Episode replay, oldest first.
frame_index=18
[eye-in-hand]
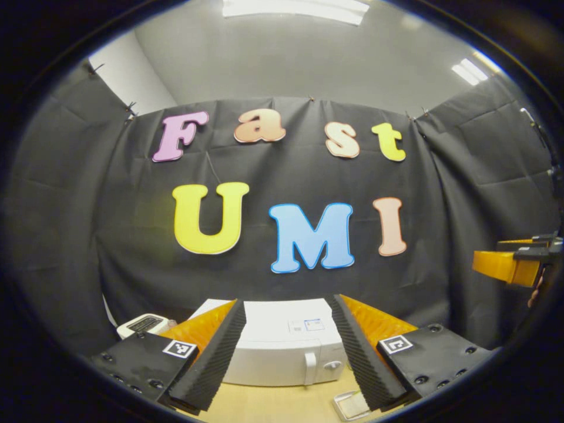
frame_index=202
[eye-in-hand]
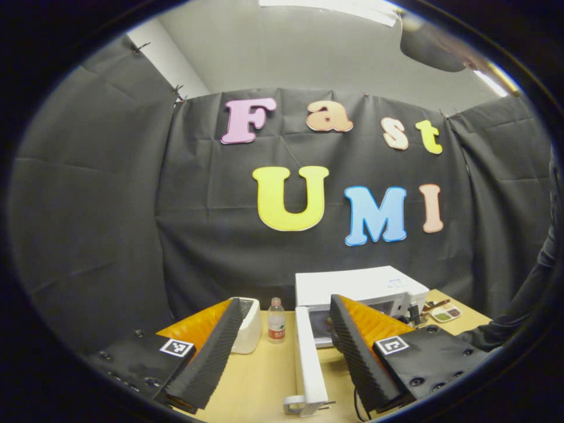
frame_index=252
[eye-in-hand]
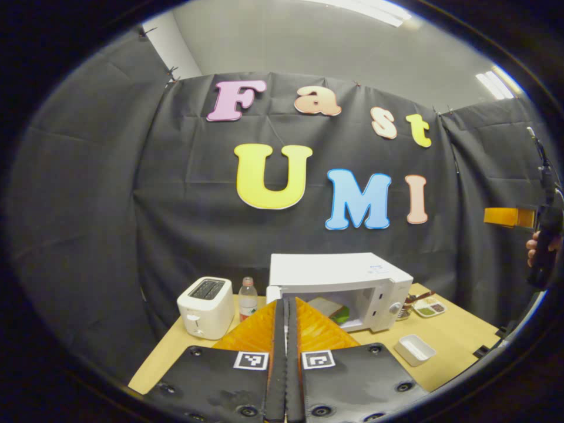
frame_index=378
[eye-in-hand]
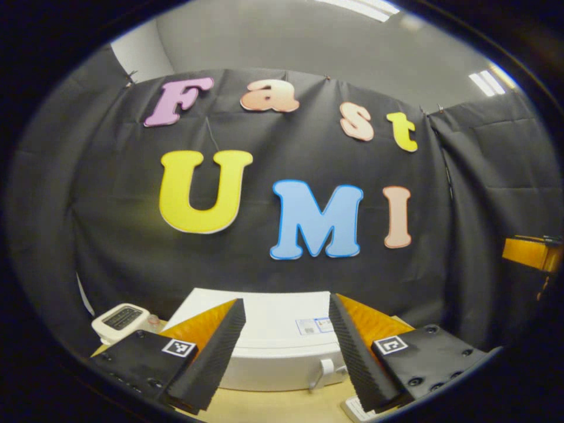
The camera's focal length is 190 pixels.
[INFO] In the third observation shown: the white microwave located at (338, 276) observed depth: 19 inches.
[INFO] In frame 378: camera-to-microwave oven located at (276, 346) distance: 10 inches.
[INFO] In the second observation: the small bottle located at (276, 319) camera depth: 21 inches.
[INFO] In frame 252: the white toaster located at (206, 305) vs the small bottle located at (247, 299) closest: The white toaster.
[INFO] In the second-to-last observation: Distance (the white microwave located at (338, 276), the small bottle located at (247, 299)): 11 inches.
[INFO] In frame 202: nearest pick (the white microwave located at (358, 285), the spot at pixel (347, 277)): The white microwave located at (358, 285).
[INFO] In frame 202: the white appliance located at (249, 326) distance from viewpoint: 18 inches.
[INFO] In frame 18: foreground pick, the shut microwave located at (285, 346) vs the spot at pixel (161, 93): The shut microwave located at (285, 346).
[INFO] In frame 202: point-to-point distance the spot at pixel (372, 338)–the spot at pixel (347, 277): 25 inches.
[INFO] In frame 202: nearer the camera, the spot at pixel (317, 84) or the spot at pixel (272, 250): The spot at pixel (272, 250).
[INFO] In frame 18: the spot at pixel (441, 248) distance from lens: 30 inches.
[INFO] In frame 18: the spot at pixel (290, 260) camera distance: 29 inches.
